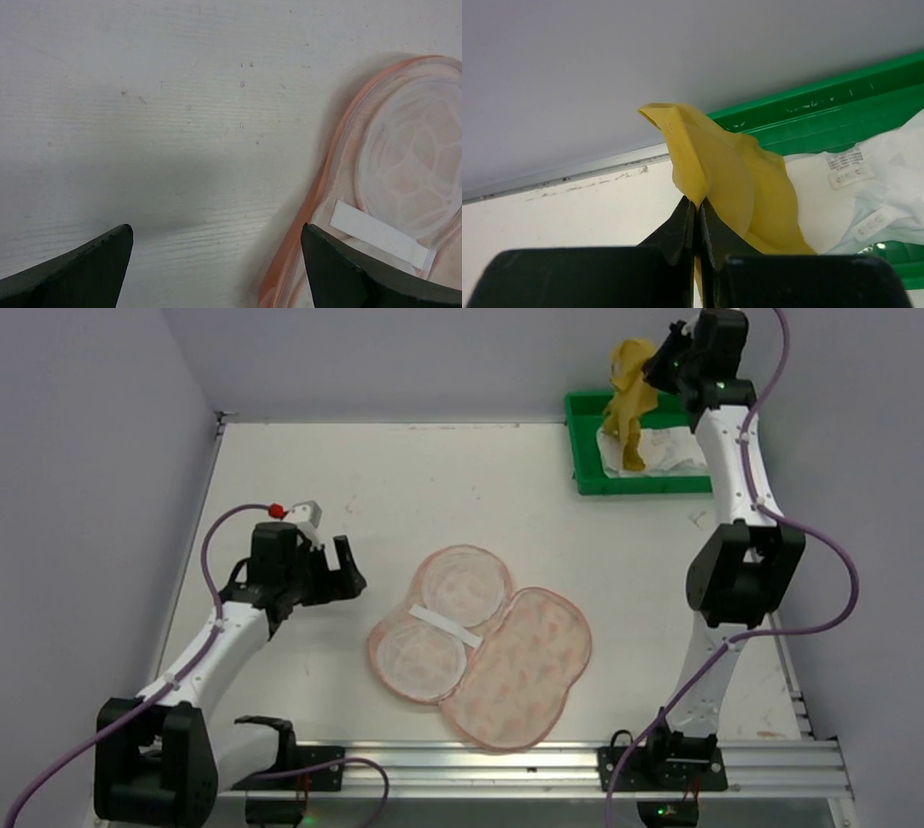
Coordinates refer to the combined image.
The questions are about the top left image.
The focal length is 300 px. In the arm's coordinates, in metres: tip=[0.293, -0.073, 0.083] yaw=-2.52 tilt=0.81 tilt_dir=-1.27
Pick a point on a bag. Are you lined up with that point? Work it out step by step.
Bag: pixel (341, 180)
Spot straight below the gripper: (193, 204)
Offset right in the image ≈ 0.117 m
Offset up in the image ≈ 0.016 m
Image right, in the arm's axes = (cos(yaw), sin(yaw)) = (cos(-2.52), sin(-2.52)) = (-0.813, -0.582)
Image up, in the arm's axes = (-sin(yaw), cos(yaw)) = (0.582, -0.813)
Move = offset right * image right + offset up * image up = 0.117 * (-0.813, -0.582) + 0.016 * (0.582, -0.813) = (-0.086, -0.081) m
Goal = tip + move = (0.293, -0.073) + (-0.086, -0.081) = (0.207, -0.154) m
Distance to move = sqrt((-0.086)^2 + (-0.081)^2) = 0.118 m
Lined up (within 0.02 m)? 0.118 >= 0.02, so no
